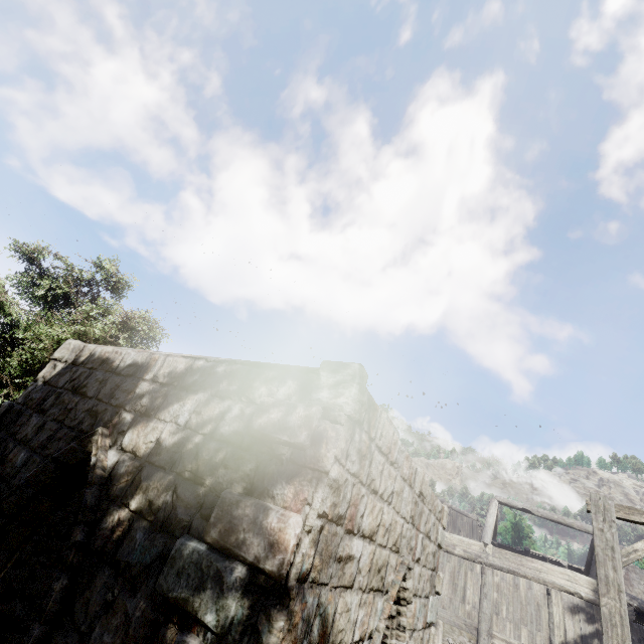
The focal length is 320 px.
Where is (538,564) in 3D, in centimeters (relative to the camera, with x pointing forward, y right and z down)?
(1357, 914, 1020)

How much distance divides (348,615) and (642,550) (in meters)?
4.58

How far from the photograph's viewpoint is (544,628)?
12.4 meters

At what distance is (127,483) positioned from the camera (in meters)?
3.28

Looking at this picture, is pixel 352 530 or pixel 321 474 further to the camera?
pixel 352 530

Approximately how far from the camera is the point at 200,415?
346 cm

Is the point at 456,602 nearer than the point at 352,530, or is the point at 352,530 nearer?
the point at 352,530

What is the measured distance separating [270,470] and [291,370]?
38.1 inches

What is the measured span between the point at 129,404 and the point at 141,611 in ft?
7.48

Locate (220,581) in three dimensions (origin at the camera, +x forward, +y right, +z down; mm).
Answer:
(2273, -714, 1829)

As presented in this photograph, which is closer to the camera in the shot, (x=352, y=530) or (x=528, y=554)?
(x=352, y=530)

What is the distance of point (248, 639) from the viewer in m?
2.06

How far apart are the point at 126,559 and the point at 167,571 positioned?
1.93ft

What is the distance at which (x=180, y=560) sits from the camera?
8.10ft

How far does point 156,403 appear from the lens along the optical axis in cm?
388

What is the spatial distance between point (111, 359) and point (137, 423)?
1.70 m

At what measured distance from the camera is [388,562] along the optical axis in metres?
3.85

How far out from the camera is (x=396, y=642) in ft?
14.5

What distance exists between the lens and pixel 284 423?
9.48ft

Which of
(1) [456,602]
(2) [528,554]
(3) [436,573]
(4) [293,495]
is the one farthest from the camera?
(2) [528,554]

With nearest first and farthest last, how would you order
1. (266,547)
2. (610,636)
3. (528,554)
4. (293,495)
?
1. (266,547)
2. (293,495)
3. (610,636)
4. (528,554)

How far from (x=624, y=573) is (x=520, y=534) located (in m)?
15.1

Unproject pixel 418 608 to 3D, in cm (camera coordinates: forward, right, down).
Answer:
(509, 152, 453)
